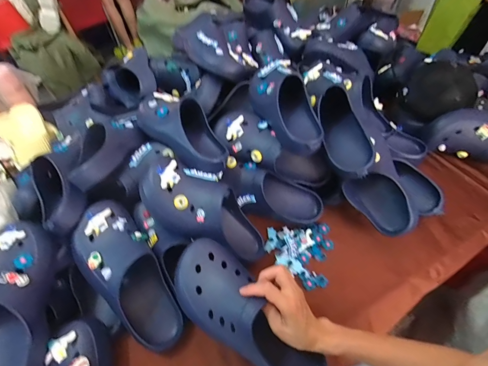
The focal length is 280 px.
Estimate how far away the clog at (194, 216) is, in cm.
54.9
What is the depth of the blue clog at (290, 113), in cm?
58.7
